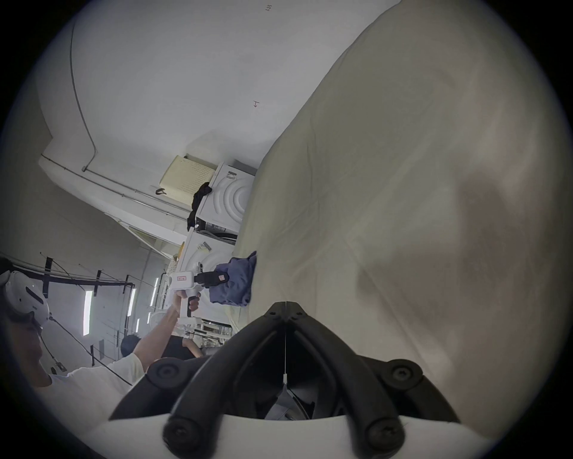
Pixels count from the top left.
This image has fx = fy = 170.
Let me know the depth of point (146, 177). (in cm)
Its depth is about 169.9 centimetres.

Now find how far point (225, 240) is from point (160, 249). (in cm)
Roughly 347.7 centimetres in a straight line.

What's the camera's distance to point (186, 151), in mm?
Roughly 1397 millimetres from the viewpoint.

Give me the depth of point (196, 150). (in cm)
138.9 centimetres from the camera.

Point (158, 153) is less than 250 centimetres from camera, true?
yes

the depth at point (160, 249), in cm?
341.7 centimetres, roughly.

